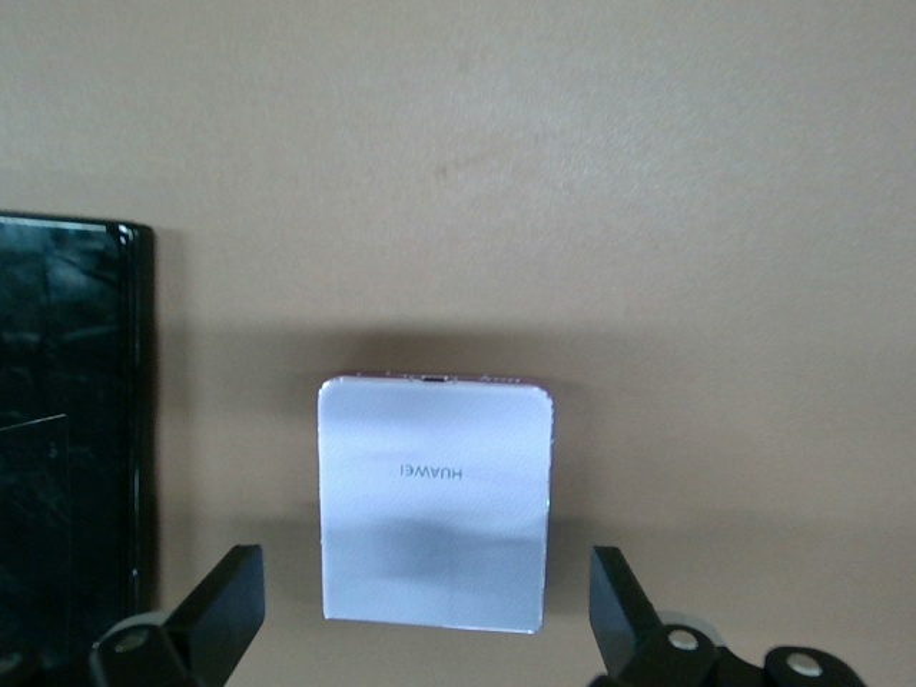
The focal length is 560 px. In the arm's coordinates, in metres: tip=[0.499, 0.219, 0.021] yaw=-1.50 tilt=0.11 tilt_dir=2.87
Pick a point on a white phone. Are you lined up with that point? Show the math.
White phone: at (432, 501)
Going straight down, the gripper lands at: (431, 535)
Error right in the image ≈ 0.001 m
Error up in the image ≈ 0.011 m
Image right, in the arm's axes = (cos(yaw), sin(yaw)) = (cos(-1.50), sin(-1.50)) = (0.071, -0.997)
Image up, in the arm's axes = (-sin(yaw), cos(yaw)) = (0.997, 0.071)
Move = error right × image right + error up × image up = 0.001 × (0.071, -0.997) + 0.011 × (0.997, 0.071) = (0.011, 0.000) m
Target = tip + move = (0.499, 0.219) + (0.011, 0.000) = (0.510, 0.219) m
Distance to move = √(0.011² + 0.000²) = 0.011 m
Lined up (within 0.02 m)? 0.011 < 0.02, so yes
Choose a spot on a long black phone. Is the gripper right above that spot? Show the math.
Long black phone: at (65, 430)
Going straight down, the gripper lands at: (431, 535)
Error right in the image ≈ -0.120 m
Error up in the image ≈ 0.035 m
Image right, in the arm's axes = (cos(yaw), sin(yaw)) = (cos(-1.50), sin(-1.50)) = (0.071, -0.997)
Image up, in the arm's axes = (-sin(yaw), cos(yaw)) = (0.997, 0.071)
Move = error right × image right + error up × image up = -0.120 × (0.071, -0.997) + 0.035 × (0.997, 0.071) = (0.026, 0.122) m
Target = tip + move = (0.499, 0.219) + (0.026, 0.122) = (0.525, 0.341) m
Distance to move = √(0.026² + 0.122²) = 0.125 m
Lined up (within 0.02 m)? 0.125 ≥ 0.02, so no
